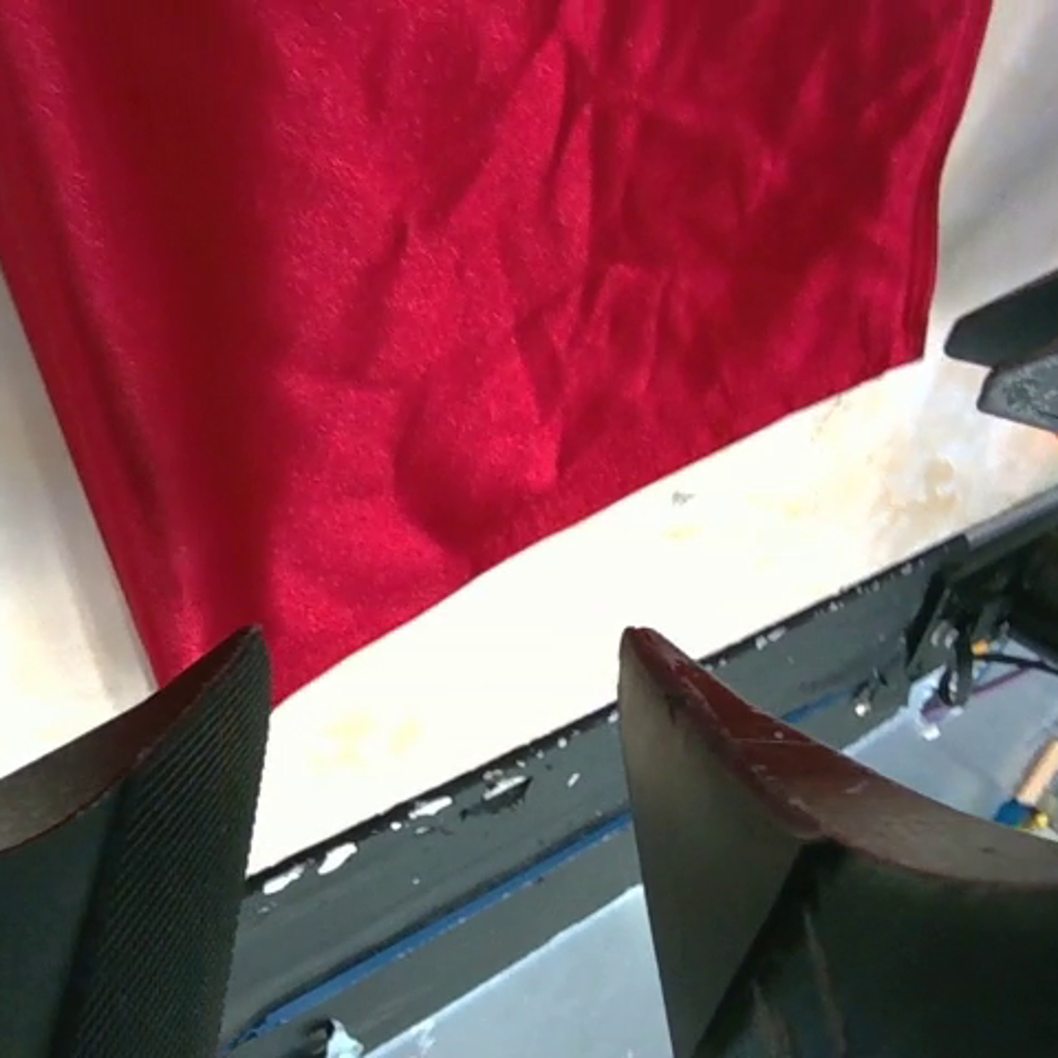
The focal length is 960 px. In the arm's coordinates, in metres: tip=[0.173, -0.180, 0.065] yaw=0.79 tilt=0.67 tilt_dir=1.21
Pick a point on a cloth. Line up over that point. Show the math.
Cloth: at (446, 252)
Spot straight below the gripper: (288, 502)
Offset right in the picture ≈ 0.037 m
Offset up in the picture ≈ 0.041 m
Picture right, in the arm's axes = (cos(yaw), sin(yaw)) = (cos(0.79), sin(0.79)) = (0.704, 0.710)
Picture up, in the arm's axes = (-sin(yaw), cos(yaw)) = (-0.710, 0.704)
Move = offset right × picture right + offset up × picture up = 0.037 × (0.704, 0.710) + 0.041 × (-0.710, 0.704) = (-0.003, 0.055) m
Target = tip + move = (0.173, -0.180) + (-0.003, 0.055) = (0.170, -0.125) m
Distance to move = √((-0.003)² + 0.055²) = 0.055 m
Already lined up (within 0.02 m)? 0.055 ≥ 0.02, so no
